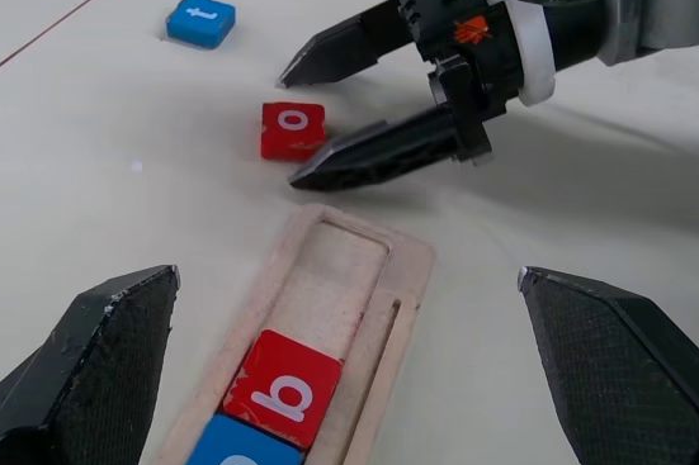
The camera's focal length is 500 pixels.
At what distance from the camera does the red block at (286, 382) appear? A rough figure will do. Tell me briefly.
The red block at (286, 382) sits 17 cm from the camera.
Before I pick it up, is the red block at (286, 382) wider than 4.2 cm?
no
